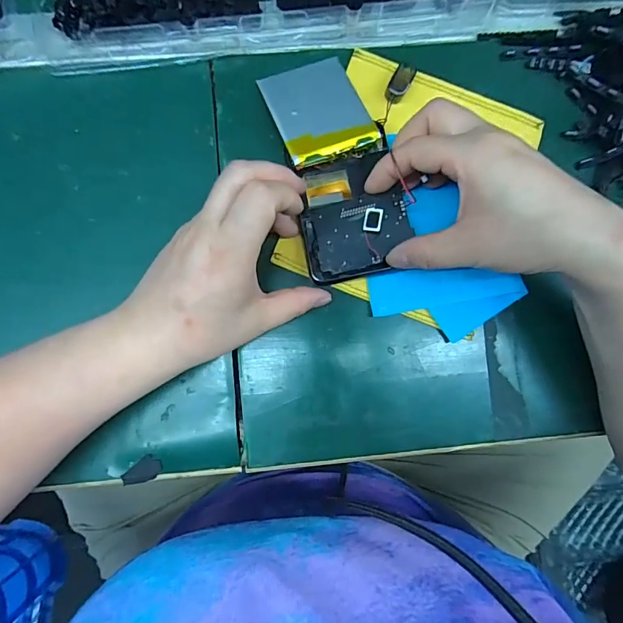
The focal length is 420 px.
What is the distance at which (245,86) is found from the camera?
0.311 metres

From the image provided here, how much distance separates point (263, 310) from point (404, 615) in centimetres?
17.5

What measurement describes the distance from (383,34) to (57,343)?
1.025 ft

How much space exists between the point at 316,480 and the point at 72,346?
0.228 metres

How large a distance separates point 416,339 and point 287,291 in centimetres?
10.0

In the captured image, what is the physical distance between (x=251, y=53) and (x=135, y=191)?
13.6 centimetres

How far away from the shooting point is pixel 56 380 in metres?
0.232

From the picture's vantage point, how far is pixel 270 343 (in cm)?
29.5

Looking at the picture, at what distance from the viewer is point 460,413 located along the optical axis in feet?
0.979

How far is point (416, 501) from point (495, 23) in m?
0.385

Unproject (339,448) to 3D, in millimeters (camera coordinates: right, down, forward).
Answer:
(20, 97, 294)

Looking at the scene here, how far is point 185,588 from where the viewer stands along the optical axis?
0.219 meters

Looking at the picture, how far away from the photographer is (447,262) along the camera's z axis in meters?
0.248

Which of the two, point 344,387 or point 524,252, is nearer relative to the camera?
point 524,252

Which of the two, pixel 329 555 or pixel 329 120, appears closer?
pixel 329 555

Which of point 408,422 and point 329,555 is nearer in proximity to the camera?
point 329,555

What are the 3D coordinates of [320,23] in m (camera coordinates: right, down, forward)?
(0.006, -0.208, 0.303)

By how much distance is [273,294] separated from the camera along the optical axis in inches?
10.39

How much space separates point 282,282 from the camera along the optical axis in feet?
0.984

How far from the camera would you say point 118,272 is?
0.298 metres

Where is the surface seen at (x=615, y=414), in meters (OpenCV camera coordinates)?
(0.198, 0.067, 0.274)

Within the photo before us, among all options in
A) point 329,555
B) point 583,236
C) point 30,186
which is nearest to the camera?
point 583,236

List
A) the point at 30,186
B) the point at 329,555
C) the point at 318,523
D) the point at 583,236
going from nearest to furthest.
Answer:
the point at 583,236
the point at 329,555
the point at 318,523
the point at 30,186
